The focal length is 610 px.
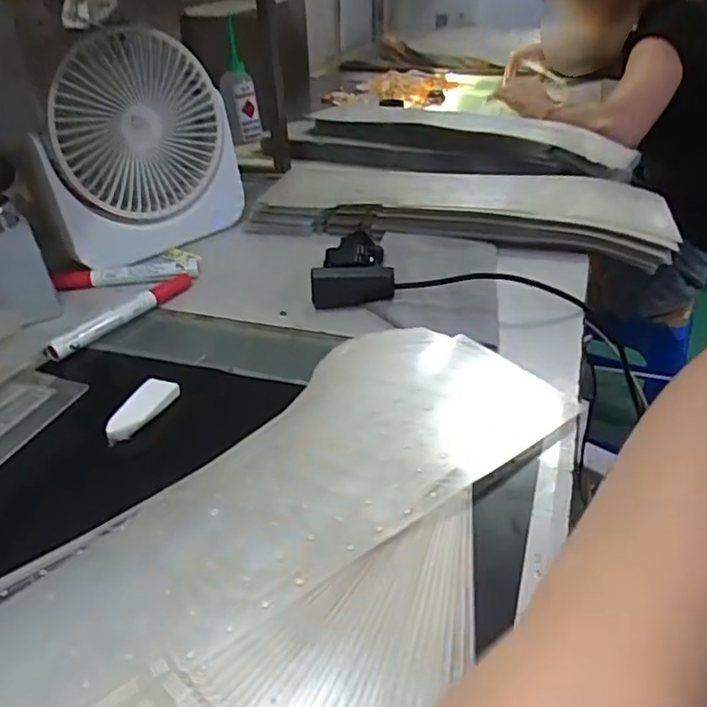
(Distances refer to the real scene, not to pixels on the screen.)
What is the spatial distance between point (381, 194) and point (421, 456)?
0.375 metres

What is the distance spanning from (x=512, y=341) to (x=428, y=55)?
3.972 feet

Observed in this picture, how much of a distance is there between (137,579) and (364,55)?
1431 millimetres

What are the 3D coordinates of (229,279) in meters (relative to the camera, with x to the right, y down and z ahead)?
(-0.122, -0.073, 0.598)

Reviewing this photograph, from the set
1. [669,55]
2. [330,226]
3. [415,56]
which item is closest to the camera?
[330,226]

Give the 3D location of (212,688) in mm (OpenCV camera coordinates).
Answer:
(-58, 137, 249)

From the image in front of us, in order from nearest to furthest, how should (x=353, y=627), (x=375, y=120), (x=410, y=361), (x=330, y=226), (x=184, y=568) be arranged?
1. (x=353, y=627)
2. (x=184, y=568)
3. (x=410, y=361)
4. (x=330, y=226)
5. (x=375, y=120)

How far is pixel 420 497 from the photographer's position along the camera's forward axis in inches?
12.93

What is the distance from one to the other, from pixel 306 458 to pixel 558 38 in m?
1.274

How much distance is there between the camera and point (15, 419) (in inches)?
15.90

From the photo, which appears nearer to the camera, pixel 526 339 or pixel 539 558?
pixel 539 558

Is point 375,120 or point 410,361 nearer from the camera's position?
point 410,361

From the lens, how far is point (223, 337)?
0.495 meters

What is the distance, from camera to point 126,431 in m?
0.389

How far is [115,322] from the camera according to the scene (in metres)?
0.507

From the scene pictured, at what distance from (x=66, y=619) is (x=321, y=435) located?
0.529ft

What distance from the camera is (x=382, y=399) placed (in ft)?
1.308

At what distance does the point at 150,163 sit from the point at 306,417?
34.7 centimetres

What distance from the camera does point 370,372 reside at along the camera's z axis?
422 millimetres

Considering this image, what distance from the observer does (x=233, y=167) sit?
0.636 meters

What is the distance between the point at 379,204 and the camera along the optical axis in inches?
25.18

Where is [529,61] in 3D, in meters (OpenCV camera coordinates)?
(0.389, -0.645, 1.340)

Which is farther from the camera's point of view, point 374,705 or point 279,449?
point 279,449
